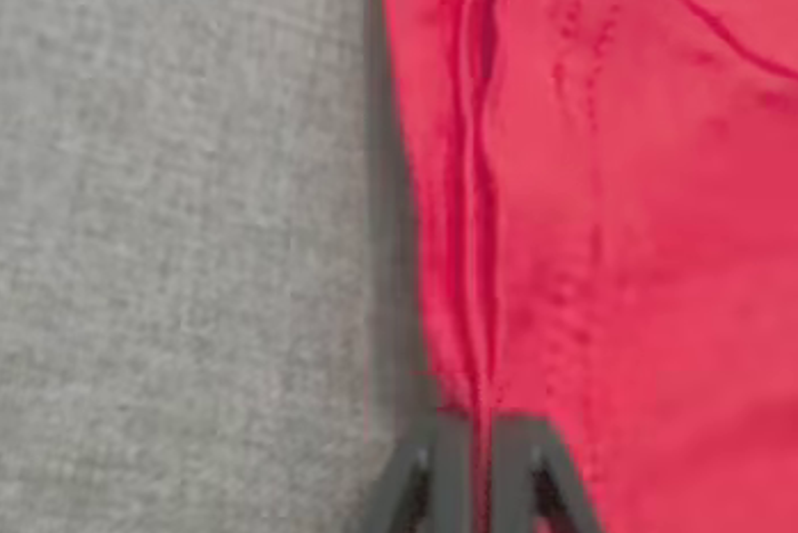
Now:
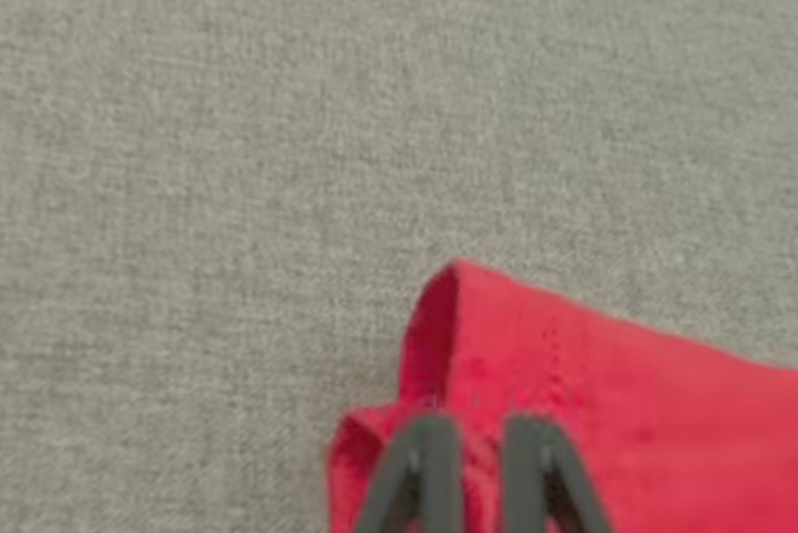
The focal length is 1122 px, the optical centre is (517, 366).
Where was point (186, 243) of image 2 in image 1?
[277, 307]
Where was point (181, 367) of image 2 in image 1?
[257, 507]
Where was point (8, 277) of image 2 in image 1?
[20, 340]
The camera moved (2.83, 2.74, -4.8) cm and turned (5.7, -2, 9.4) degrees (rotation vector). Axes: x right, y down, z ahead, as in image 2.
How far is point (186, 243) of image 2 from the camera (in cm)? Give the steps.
Match in image 1: (277, 307)
Lens distortion: small
Corrected for the turn = (277, 307) rotated by (-5.7, 2, -9.4) degrees = (320, 455)
Parallax in y = 455 - 243 = 212 px
Pixels from centre = 455 - 366 = 89 px
Depth = (focal length * move down - pixels from centre * move ahead) / parallax = (1122 * 2.74 - 89 * (-4.8)) / 212 = (3074.28 - (-427.2)) / 212 = 3501.48 / 212 = 16.5 cm
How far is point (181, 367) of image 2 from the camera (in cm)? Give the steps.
Match in image 1: (257, 507)
Lens distortion: small
Corrected for the turn = (257, 507) rotated by (-5.7, 2, -9.4) degrees = (329, 659)
Parallax in y = 659 - 367 = 292 px
Pixels from centre = 659 - 366 = 293 px
Depth = (focal length * move down - pixels from centre * move ahead) / parallax = (1122 * 2.74 - 293 * (-4.8)) / 292 = (3074.28 - (-1406.4)) / 292 = 4480.68 / 292 = 15.3 cm
